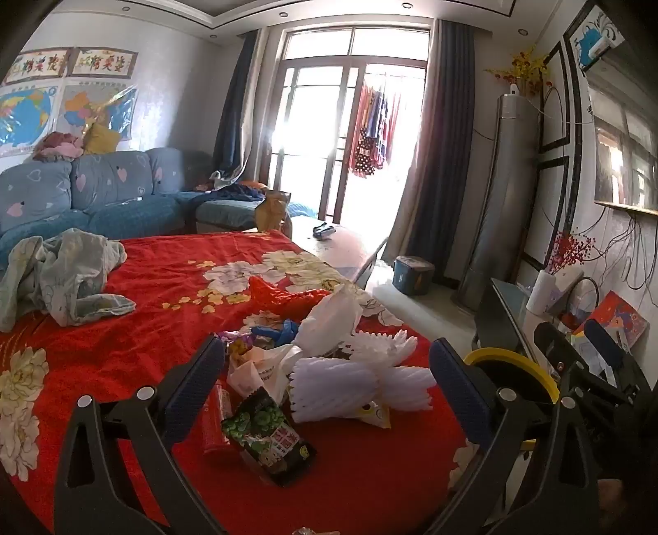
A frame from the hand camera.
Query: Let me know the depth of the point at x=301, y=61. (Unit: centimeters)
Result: Its depth is about 219.9 centimeters.
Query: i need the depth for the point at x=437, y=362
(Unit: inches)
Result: Maybe 3.8 inches.
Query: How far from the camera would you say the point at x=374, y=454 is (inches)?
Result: Maybe 7.1 inches.
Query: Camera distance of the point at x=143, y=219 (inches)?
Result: Approximately 60.2 inches.
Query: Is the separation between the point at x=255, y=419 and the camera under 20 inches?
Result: yes
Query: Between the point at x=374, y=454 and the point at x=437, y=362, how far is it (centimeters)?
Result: Best guess: 15.3 centimeters.
